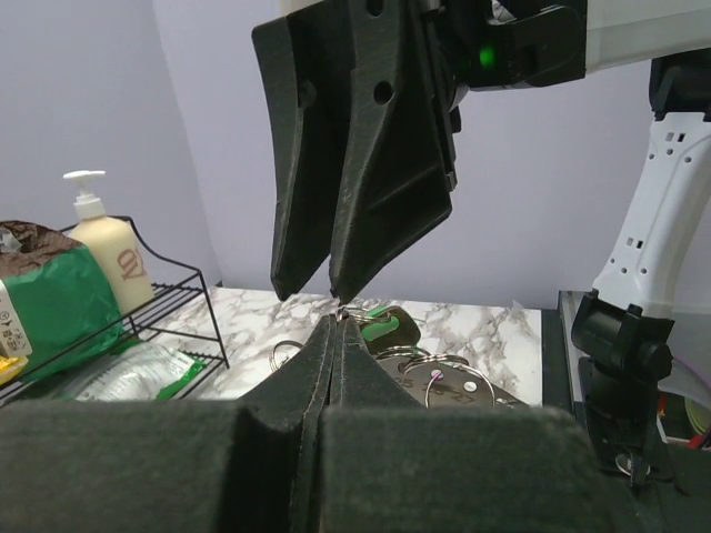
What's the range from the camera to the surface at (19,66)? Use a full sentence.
The surface at (19,66) lies at roughly 60.2 cm from the camera.
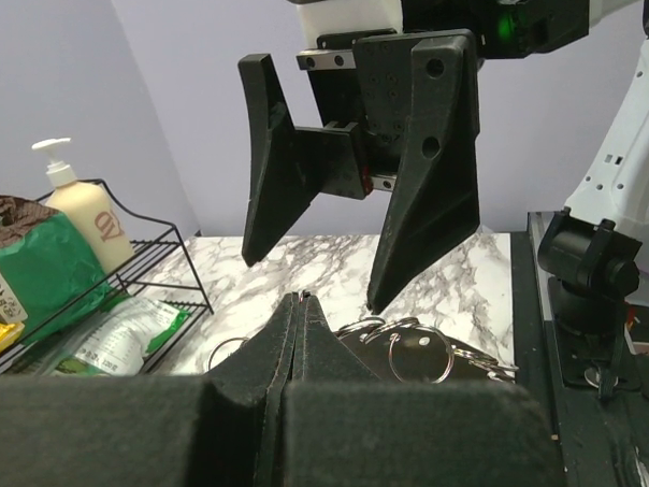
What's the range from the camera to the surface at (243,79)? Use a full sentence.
The surface at (243,79) lies at roughly 24.5 cm from the camera.
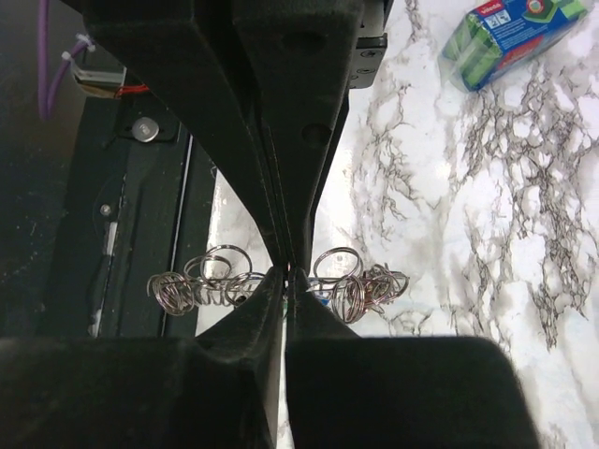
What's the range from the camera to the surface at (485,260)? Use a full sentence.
The surface at (485,260) lies at roughly 40.7 cm from the camera.
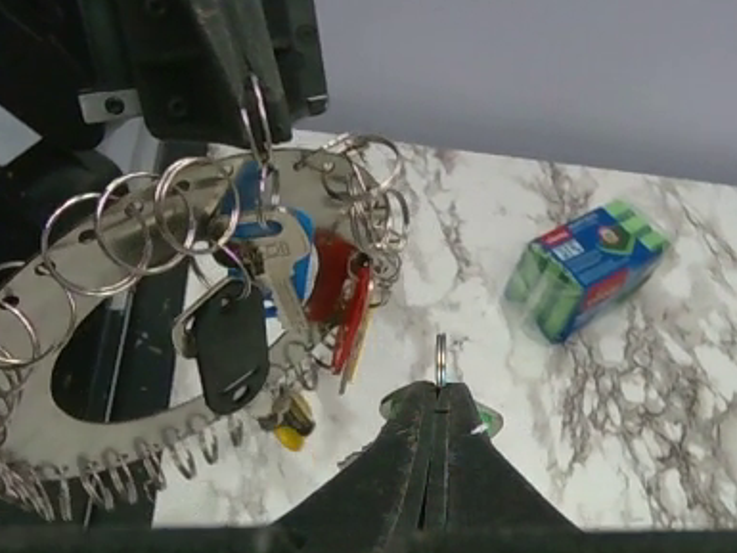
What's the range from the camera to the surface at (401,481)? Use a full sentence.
The surface at (401,481) lies at roughly 9.4 cm from the camera.
